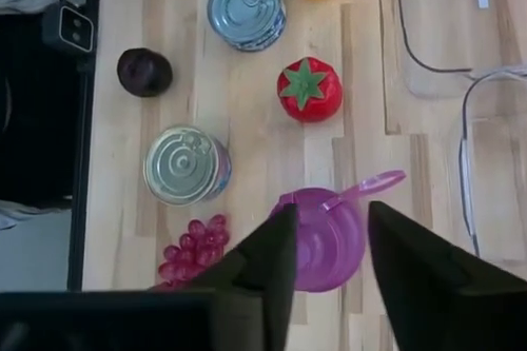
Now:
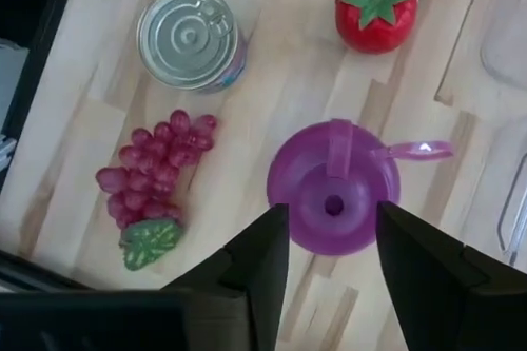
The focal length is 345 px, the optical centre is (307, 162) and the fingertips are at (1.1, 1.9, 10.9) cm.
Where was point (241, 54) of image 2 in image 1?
[225, 159]
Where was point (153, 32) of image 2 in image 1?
[155, 169]
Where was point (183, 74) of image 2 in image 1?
[187, 192]
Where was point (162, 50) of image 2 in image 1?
[166, 180]
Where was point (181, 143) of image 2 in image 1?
[203, 245]
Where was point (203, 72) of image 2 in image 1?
[201, 184]
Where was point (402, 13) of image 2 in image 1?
[327, 86]
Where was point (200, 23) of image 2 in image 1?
[187, 150]
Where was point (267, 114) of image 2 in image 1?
[262, 196]
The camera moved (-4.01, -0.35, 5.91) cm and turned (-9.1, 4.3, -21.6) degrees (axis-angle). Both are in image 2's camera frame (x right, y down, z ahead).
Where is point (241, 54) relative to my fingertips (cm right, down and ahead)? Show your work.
In image 1: (225, 159)
Lens distortion: small
With the camera's turn undone = (225, 159) rotated by (9.1, -4.3, 21.6) degrees = (213, 68)
Disparity in x = 213 − 241 = -28 px
Pixels from centre = 213 − 307 = -94 px
Depth = (focal length × move right − pixels from centre × move ahead) ÷ disparity = (345 × (-4.01) − (-94) × 5.91) ÷ (-28) = (-1383.45 − (-555.54)) ÷ (-28) = -827.91 ÷ (-28) = 29.6 cm
Right of the camera = (x − centre x) × depth ÷ focal length = (241 − 307) × 29.6 ÷ 345 = -5.7 cm
Down from the camera = (y − centre y) × depth ÷ focal length = (54 − 162) × 29.6 ÷ 345 = -9.3 cm
From the fingertips = (right, down, depth) − fingertips = (-5.7, -9.3, 29.6) − (1.1, 1.9, 10.9) = (-6.8, -11.2, 18.7) cm
If I closed now, would that point be between the fingertips? no
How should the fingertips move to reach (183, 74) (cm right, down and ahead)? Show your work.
In image 1: (187, 192)
Lens distortion: small
With the camera's turn undone = (187, 192) rotated by (9.1, -4.3, 21.6) degrees = (164, 85)
Disparity in x = 164 − 183 = -19 px
Pixels from centre = 164 − 307 = -143 px
Depth = (focal length × move right − pixels from centre × move ahead) ÷ disparity = (345 × (-4.01) − (-143) × 5.91) ÷ (-19) = (-1383.45 − (-845.13)) ÷ (-19) = -538.32 ÷ (-19) = 28.3 cm
Right of the camera = (x − centre x) × depth ÷ focal length = (183 − 307) × 28.3 ÷ 345 = -10.2 cm
Down from the camera = (y − centre y) × depth ÷ focal length = (74 − 162) × 28.3 ÷ 345 = -7.2 cm
From the fingertips = (right, down, depth) − fingertips = (-10.2, -7.2, 28.3) − (1.1, 1.9, 10.9) = (-11.3, -9.1, 17.4) cm
If I closed now, would that point be between the fingertips? no
